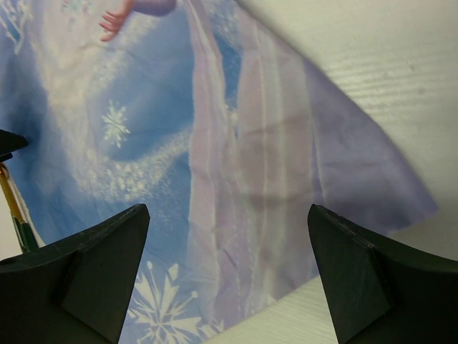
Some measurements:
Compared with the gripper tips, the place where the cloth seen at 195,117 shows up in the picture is higher.
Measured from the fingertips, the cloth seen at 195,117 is 8.2 cm away.
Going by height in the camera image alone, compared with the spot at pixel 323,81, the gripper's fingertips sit lower.
